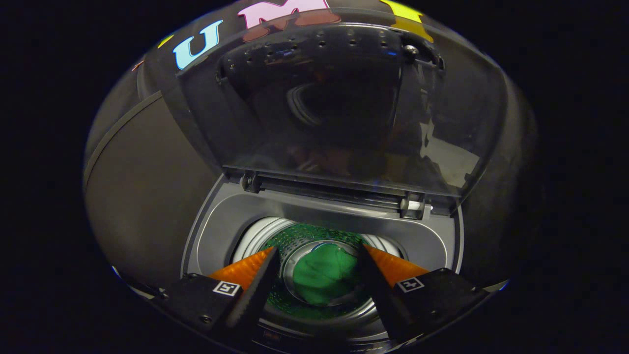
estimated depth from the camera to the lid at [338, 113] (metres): 0.123
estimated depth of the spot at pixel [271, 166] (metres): 0.202
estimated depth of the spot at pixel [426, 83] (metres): 0.077
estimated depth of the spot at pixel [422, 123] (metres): 0.106
